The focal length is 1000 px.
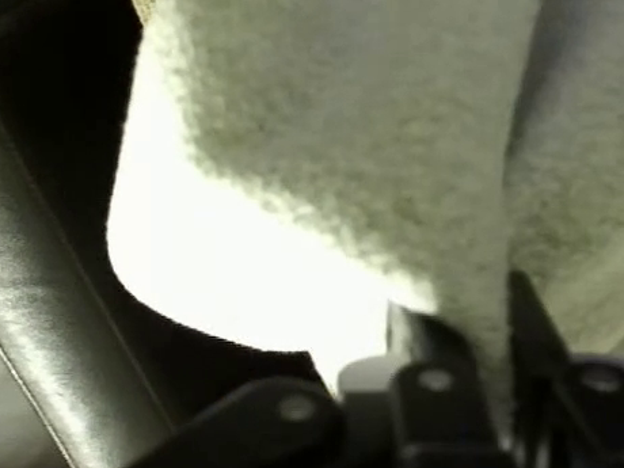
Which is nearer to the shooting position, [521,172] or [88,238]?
[521,172]

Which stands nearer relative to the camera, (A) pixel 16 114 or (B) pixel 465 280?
(B) pixel 465 280

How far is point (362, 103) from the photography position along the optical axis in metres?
0.159

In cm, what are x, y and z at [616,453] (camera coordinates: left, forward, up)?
(-3.4, 11.2, -2.5)

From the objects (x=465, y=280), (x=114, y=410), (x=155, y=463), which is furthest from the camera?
(x=114, y=410)

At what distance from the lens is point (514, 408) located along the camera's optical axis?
0.151m

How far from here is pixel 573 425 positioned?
0.126 metres

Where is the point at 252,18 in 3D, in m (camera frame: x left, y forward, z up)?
(0.010, 0.163, 0.035)

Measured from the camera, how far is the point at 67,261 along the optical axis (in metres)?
0.741

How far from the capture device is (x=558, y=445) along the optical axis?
0.441 feet

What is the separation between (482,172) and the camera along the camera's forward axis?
0.154 meters

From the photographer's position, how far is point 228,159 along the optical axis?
0.513ft

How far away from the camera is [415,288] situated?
14.7cm

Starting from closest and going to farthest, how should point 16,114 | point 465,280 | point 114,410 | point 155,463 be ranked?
point 155,463
point 465,280
point 16,114
point 114,410

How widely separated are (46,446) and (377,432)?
1.060 m

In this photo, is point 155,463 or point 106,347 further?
point 106,347

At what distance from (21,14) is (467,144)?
0.685 m

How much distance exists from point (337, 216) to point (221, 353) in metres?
0.714

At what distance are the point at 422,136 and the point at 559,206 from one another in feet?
0.083

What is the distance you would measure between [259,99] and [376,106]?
1.9 cm

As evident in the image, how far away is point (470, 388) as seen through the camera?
0.129m

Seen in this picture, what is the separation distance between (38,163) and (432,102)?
1.985 feet

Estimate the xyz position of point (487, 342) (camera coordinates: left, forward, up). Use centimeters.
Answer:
(-2.6, 14.6, -1.6)
